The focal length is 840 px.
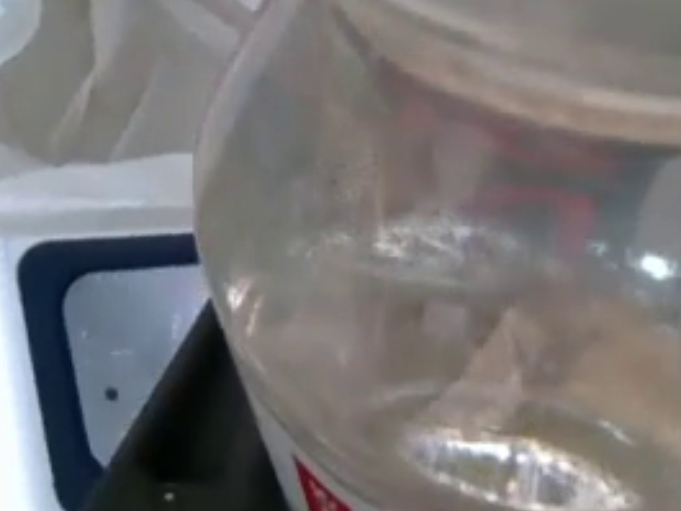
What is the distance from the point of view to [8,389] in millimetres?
246

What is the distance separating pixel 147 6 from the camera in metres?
0.39

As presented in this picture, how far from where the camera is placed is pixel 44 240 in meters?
0.26

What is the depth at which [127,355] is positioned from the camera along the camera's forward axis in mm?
267

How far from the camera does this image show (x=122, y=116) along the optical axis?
36.3cm

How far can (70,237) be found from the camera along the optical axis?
26.1 cm

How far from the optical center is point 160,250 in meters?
0.28
